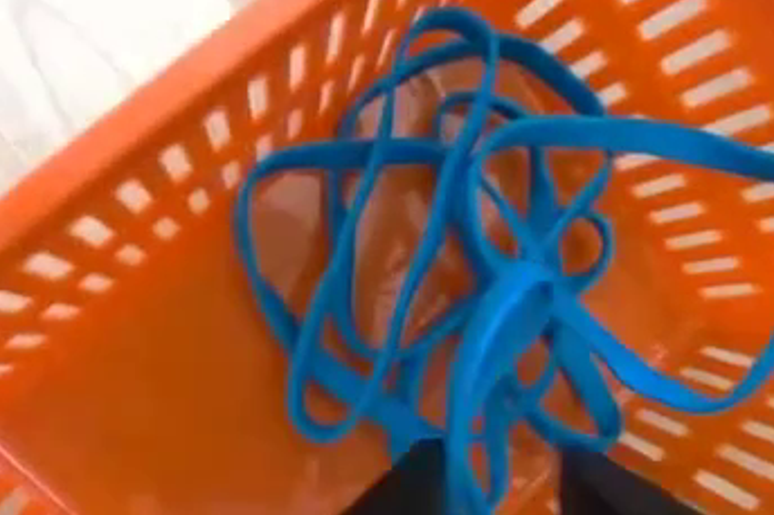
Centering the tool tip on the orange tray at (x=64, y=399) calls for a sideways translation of 8.0 cm left.
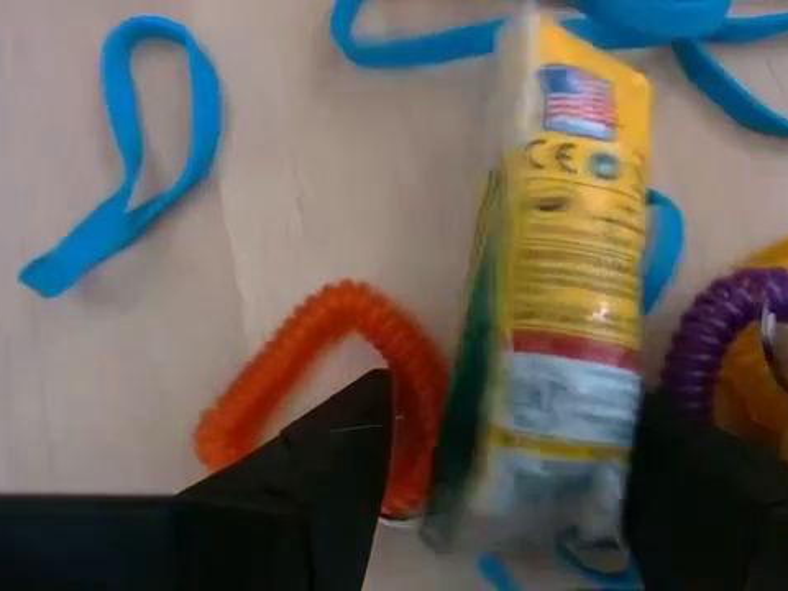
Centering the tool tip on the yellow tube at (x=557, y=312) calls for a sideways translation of 0.7 cm right.
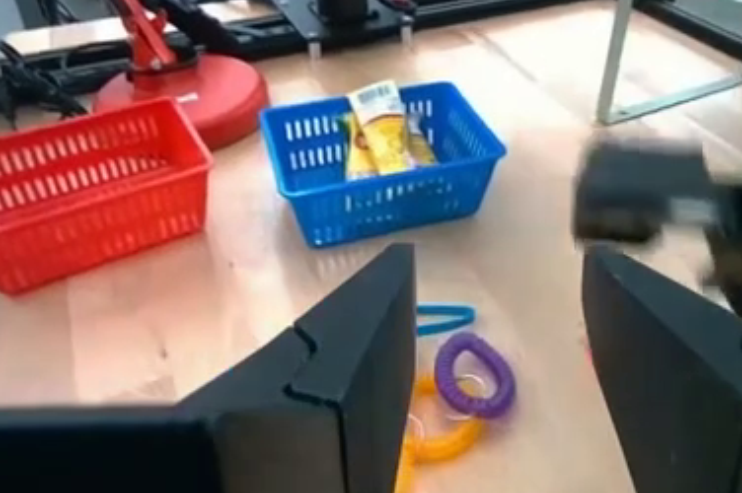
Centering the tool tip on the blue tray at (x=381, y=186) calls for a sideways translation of 5.3 cm left.
